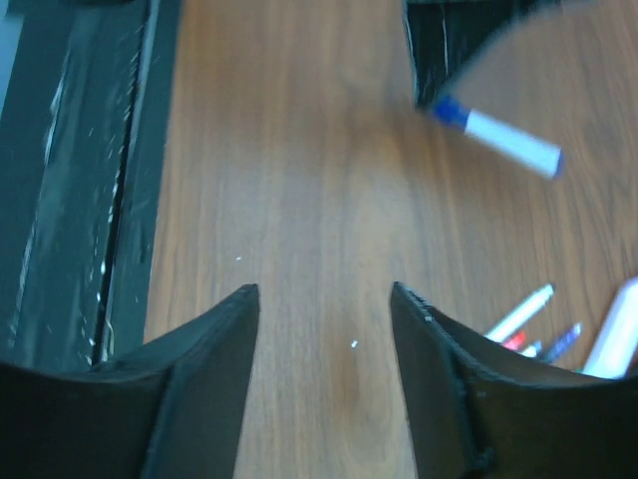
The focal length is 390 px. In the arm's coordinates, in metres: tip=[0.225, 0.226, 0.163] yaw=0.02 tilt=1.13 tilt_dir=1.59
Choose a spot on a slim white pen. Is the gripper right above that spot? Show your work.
Slim white pen: pixel (534, 303)
Where the gripper would land: (326, 319)
Offset right in the image ≈ 0.155 m
Offset up in the image ≈ 0.011 m
Image right, in the arm's axes = (cos(yaw), sin(yaw)) = (cos(0.02), sin(0.02)) = (1.000, 0.020)
Image up, in the arm's axes = (-sin(yaw), cos(yaw)) = (-0.020, 1.000)
Move = offset right * image right + offset up * image up = 0.155 * (1.000, 0.020) + 0.011 * (-0.020, 1.000) = (0.155, 0.014) m
Goal = tip + move = (0.225, 0.226) + (0.155, 0.014) = (0.380, 0.240) m
Distance to move = sqrt(0.155^2 + 0.014^2) = 0.156 m
Lined up (within 0.02 m)? 0.156 >= 0.02, so no
